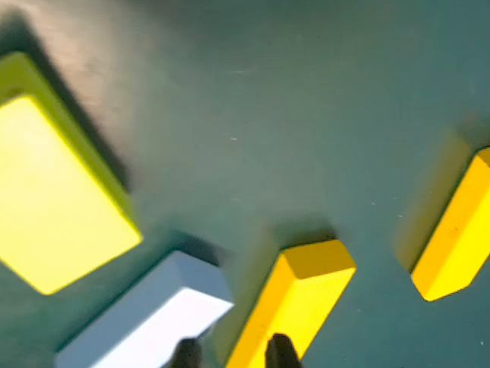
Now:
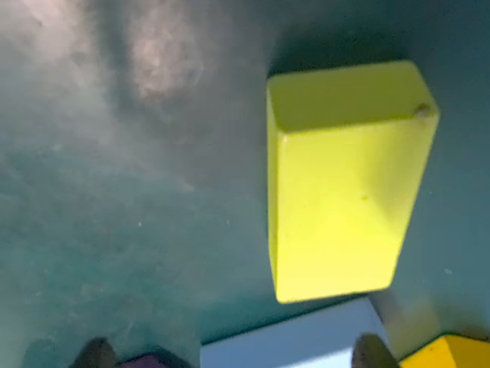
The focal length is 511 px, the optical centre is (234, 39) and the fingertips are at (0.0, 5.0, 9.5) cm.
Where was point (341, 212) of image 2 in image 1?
[24, 201]
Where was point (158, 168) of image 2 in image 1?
out of view
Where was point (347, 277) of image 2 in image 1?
[95, 251]
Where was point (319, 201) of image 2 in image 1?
out of view
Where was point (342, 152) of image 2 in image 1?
out of view
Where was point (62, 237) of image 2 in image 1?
out of view
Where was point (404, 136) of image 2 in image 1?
[14, 117]
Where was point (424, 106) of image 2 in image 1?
[18, 90]
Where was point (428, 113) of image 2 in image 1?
[24, 94]
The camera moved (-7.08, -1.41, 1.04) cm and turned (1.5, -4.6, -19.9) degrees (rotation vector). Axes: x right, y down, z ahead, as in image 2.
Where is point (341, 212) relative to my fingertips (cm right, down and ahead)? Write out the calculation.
Match in image 1: (24, 201)
Lens distortion: small
Without the rotation = (24, 201) rotated by (-1.5, 4.6, 19.9) degrees = (25, 138)
Parallax in x = 25 − 341 = -316 px
Pixels from centre = 25 − 234 = -209 px
Depth = (focal length × move right − pixels from centre × move ahead) ÷ parallax = (511 × (-7.08) − (-209) × 1.04) ÷ (-316) = (-3617.88 − (-217.36)) ÷ (-316) = -3400.52 ÷ (-316) = 10.8 cm
Right of the camera ≈ 2.2 cm
Down from the camera ≈ 3.4 cm
From the fingertips = (right, down, depth) − fingertips = (2.2, 3.4, 10.8) − (0.0, 5.0, 9.5) = (2.2, -1.6, 1.3) cm
Between the fingers? no
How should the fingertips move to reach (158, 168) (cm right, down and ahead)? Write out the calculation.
Match in image 1: out of view, so can't triangulate
Depth ≈ 11.7 cm
Right of the camera ≈ -1.7 cm
Down from the camera ≈ 2.7 cm
From the fingertips = (right, down, depth) − fingertips = (-1.7, 2.7, 11.7) − (0.0, 5.0, 9.5) = (-1.7, -2.3, 2.2) cm
Between the fingers? no
